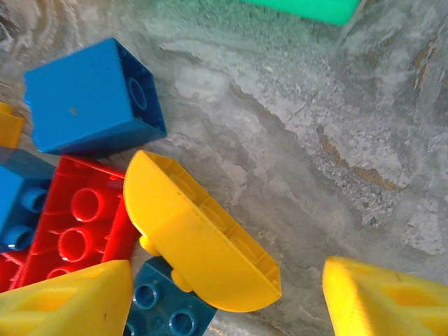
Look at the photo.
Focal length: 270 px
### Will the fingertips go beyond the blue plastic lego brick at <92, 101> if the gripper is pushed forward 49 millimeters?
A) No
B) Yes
B

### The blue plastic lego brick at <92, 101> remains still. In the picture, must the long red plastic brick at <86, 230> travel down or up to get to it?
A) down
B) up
B

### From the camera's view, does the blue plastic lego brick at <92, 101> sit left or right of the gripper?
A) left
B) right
A

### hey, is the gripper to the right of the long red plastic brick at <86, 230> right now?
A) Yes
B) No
A

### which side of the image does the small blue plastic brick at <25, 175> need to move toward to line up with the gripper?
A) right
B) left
A

